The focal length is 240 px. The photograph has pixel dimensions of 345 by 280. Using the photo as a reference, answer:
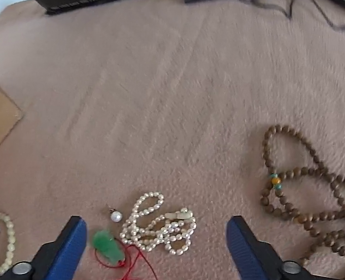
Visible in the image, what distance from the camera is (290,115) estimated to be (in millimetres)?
195

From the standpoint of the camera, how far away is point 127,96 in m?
0.24

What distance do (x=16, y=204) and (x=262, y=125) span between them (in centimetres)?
24.1

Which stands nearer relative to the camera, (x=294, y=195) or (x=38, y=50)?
(x=294, y=195)

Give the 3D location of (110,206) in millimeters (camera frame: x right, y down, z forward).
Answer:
(-48, 52, 183)

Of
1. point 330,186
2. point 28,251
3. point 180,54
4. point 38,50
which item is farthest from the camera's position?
point 38,50

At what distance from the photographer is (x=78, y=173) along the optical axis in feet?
0.67

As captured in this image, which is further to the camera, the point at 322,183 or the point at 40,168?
the point at 40,168

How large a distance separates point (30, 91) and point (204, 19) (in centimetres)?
24.6

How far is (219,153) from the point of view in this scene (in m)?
0.19

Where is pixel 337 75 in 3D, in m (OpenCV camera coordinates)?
(0.174, -0.070, 0.208)

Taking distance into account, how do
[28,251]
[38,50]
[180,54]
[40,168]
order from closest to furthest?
[28,251] → [40,168] → [180,54] → [38,50]

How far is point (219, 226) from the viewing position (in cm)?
16.2

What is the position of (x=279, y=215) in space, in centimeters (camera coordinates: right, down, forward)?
(7.6, 5.2, 15.4)

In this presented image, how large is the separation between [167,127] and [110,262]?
0.12 metres

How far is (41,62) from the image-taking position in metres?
0.31

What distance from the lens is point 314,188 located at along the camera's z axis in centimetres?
16.0

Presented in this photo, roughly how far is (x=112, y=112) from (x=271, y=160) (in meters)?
0.15

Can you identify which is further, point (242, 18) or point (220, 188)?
point (242, 18)

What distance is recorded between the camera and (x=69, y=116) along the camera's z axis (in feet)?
0.79

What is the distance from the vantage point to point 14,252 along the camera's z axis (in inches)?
6.85

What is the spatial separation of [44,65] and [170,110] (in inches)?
8.42

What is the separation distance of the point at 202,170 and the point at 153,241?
0.07 meters
